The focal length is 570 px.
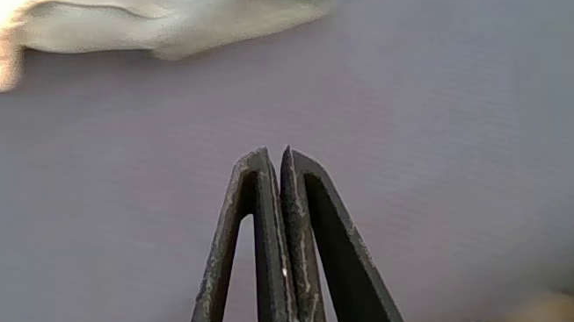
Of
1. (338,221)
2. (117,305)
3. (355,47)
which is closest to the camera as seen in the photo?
(338,221)

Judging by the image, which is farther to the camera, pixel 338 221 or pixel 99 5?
pixel 99 5

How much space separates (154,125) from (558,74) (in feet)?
0.960

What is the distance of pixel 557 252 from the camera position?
15.41 inches

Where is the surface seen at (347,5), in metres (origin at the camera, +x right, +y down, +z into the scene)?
(0.043, -0.116, 0.432)

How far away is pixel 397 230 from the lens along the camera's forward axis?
366 mm

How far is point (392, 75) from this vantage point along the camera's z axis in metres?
0.411

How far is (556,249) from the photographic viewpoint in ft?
1.283

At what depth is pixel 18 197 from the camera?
33.3cm

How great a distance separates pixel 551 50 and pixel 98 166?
1.104 ft

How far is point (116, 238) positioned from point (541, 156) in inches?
11.44

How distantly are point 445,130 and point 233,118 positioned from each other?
146 mm

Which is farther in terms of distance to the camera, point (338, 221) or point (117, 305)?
point (117, 305)

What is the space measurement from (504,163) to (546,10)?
136 mm

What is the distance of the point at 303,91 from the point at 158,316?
0.593 ft

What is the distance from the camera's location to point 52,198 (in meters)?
0.337

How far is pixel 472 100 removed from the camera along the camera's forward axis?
1.351 ft

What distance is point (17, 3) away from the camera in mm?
318

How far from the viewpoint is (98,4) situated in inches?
13.03

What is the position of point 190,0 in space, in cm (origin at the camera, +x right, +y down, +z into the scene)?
(-6.0, -9.8, 34.1)

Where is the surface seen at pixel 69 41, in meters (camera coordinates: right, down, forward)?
(-0.136, -0.074, 0.338)

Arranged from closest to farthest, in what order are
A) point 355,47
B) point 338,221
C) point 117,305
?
1. point 338,221
2. point 117,305
3. point 355,47
